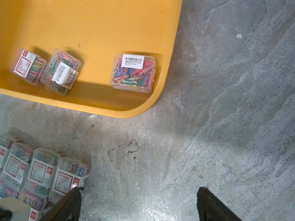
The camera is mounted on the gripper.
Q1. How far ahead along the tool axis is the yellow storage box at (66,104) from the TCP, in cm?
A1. It's 10.7cm.

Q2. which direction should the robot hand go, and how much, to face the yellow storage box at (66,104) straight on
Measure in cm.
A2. About 9.6cm left and 2.4cm up.

